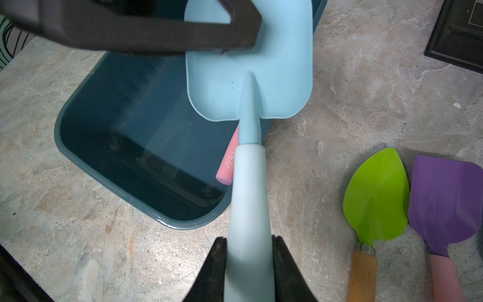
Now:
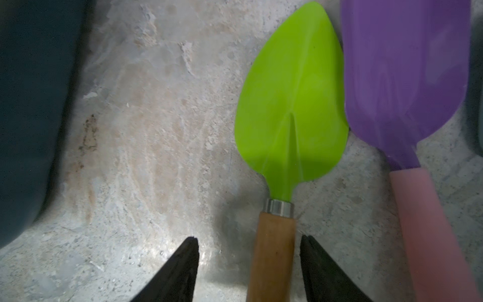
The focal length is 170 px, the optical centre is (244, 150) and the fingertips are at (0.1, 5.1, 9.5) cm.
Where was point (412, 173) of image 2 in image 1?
[443, 259]
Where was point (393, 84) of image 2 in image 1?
[437, 206]
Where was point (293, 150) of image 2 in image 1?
[375, 221]
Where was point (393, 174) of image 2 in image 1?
[431, 256]
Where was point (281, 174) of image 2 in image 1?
[366, 231]
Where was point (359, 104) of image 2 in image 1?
[415, 210]
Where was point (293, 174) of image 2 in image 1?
[374, 232]
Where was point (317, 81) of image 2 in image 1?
[392, 189]
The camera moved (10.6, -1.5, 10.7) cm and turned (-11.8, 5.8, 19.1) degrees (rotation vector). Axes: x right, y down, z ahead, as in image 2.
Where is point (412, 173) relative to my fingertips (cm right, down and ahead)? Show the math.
Same point in image 1: (443, 259)
Lens distortion: small, but non-square pixels can throw off triangulation
Estimated depth ≈ 9.2 cm
Right of the camera = (x − centre x) × depth ÷ focal length = (412 − 244) × 9.2 ÷ 170 = 9.1 cm
Down from the camera = (y − centre y) × depth ÷ focal length = (173 − 150) × 9.2 ÷ 170 = 1.2 cm
Offset = (right, down, depth) − fingertips = (9.1, 1.2, 9.2) − (0.1, 5.1, 9.5) = (9.0, -3.9, -0.3) cm
Between the fingers? no
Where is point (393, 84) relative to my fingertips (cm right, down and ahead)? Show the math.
Same point in image 1: (437, 206)
Lens distortion: small, but non-square pixels can throw off triangulation
Estimated depth ≈ 10.2 cm
Right of the camera ≈ 9.0 cm
Down from the camera ≈ -3.7 cm
Offset = (right, down, depth) − fingertips = (9.0, -3.7, 10.2) − (0.1, 5.1, 9.5) = (8.9, -8.8, 0.7) cm
Between the fingers? no
